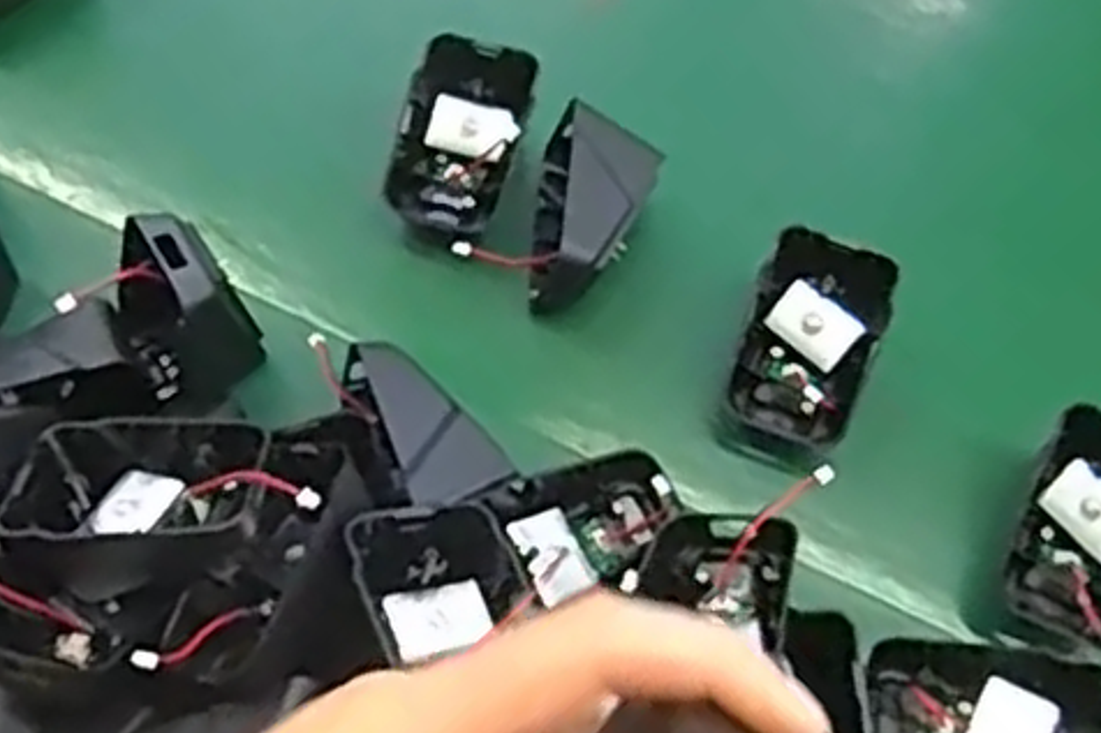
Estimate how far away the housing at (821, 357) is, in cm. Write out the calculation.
Endpoints: (843, 243), (772, 456)
Physical size ≈ 7.5 cm
Size in pixels = √((843 − 772)² + (456 − 243)²) = 225 px
Focal length ≈ 1330 px
Distance = focal length × physical size ÷ size in pixels = 1330 × 7.5 ÷ 225 = 44.3 cm
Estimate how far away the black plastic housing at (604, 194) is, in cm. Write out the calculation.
Endpoints: (622, 126), (531, 311)
Physical size ≈ 7.3 cm
Size in pixels = √((622 − 531)² + (311 − 126)²) = 206 px
Distance = focal length × physical size ÷ size in pixels = 1330 × 7.3 ÷ 206 = 47.1 cm
